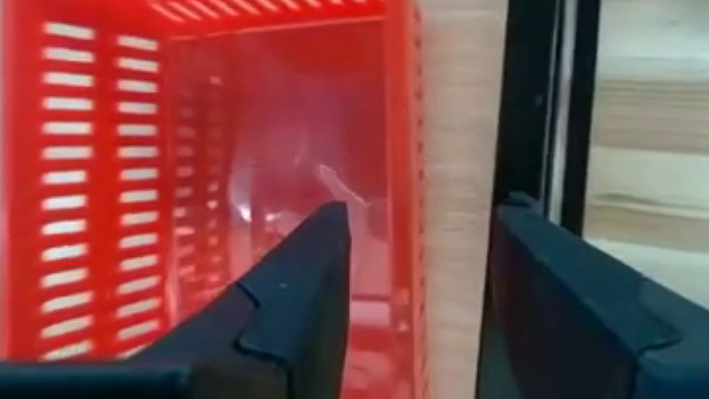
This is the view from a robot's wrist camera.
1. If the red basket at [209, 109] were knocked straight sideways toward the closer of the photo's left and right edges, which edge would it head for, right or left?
left
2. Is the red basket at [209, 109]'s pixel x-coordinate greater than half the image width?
no
